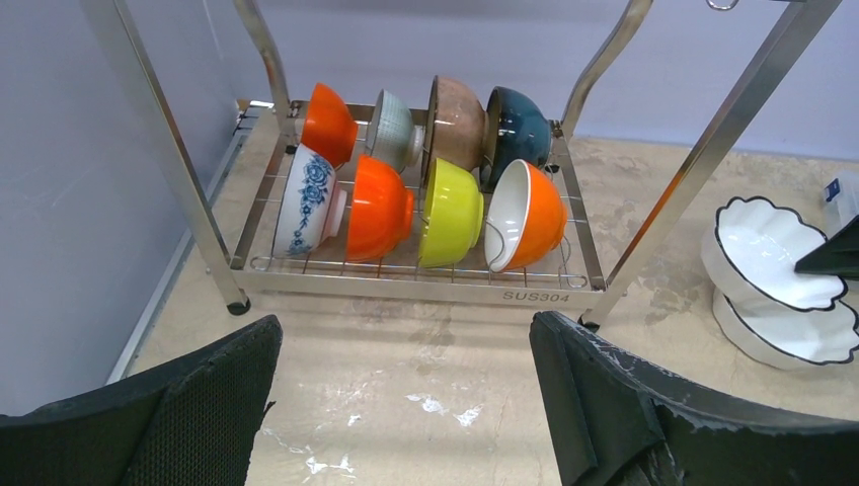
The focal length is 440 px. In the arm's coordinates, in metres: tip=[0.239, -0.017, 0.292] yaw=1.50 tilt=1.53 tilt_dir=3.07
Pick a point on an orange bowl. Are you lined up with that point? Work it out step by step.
Orange bowl: at (383, 199)
Where the gripper would land if it went straight down: below the image
Error right in the image ≈ -0.028 m
Error up in the image ≈ 0.219 m
Image right, in the arm's axes = (cos(yaw), sin(yaw)) = (cos(1.50), sin(1.50)) = (0.071, 0.997)
Image up, in the arm's axes = (-sin(yaw), cos(yaw)) = (-0.997, 0.071)
Move = error right × image right + error up × image up = -0.028 × (0.071, 0.997) + 0.219 × (-0.997, 0.071) = (-0.220, -0.012) m
Goal = tip + move = (0.239, -0.017) + (-0.220, -0.012) = (0.019, -0.029) m
Length of the move = √((-0.220)² + (-0.012)²) = 0.220 m
Lined up (within 0.02 m)? 0.220 ≥ 0.02, so no
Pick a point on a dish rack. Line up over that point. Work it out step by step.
Dish rack: at (553, 294)
Where the gripper would land if it went straight down: below the image
Error right in the image ≈ 0.139 m
Error up in the image ≈ 0.158 m
Image right, in the arm's axes = (cos(yaw), sin(yaw)) = (cos(1.50), sin(1.50)) = (0.071, 0.997)
Image up, in the arm's axes = (-sin(yaw), cos(yaw)) = (-0.997, 0.071)
Move = error right × image right + error up × image up = 0.139 × (0.071, 0.997) + 0.158 × (-0.997, 0.071) = (-0.148, 0.150) m
Goal = tip + move = (0.239, -0.017) + (-0.148, 0.150) = (0.091, 0.133) m
Length of the move = √((-0.148)² + 0.150²) = 0.211 m
Already lined up (within 0.02 m)? 0.211 ≥ 0.02, so no
